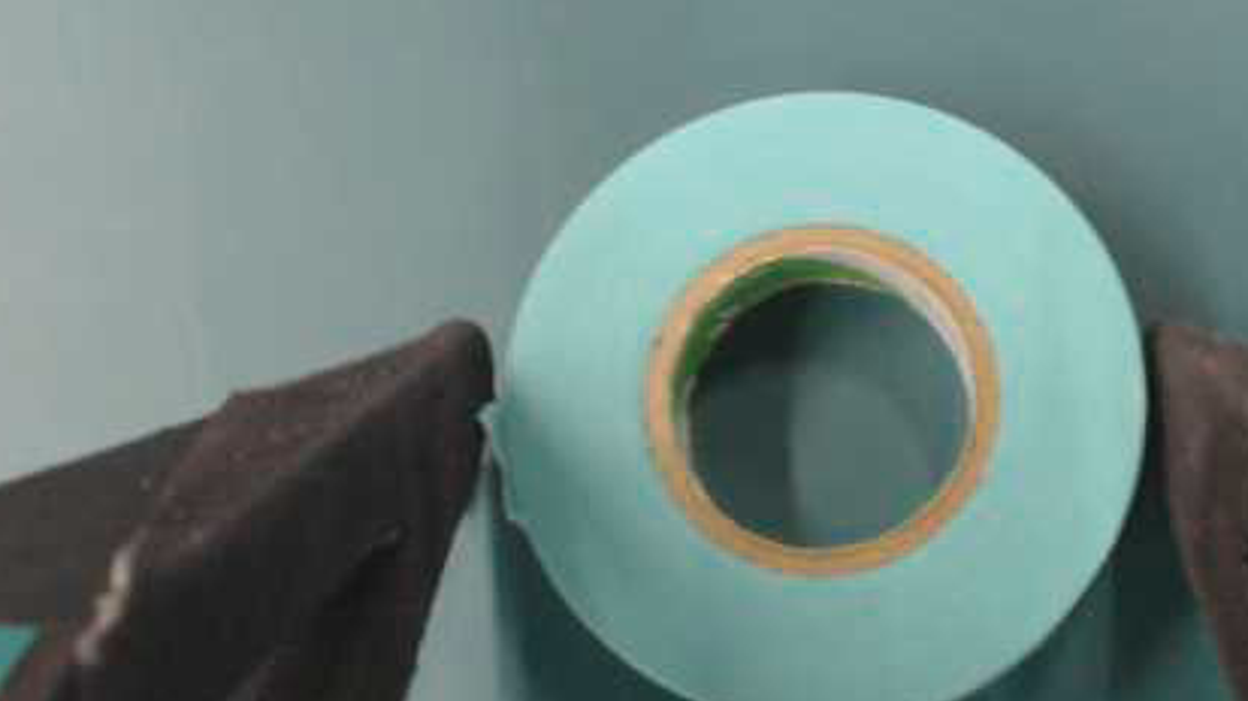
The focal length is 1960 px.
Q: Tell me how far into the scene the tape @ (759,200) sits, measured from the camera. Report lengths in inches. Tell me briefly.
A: Measured from the camera, the tape @ (759,200) is 6.6 inches away.
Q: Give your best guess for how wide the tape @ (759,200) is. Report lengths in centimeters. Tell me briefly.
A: In reality, the tape @ (759,200) is 5.4 centimeters wide.
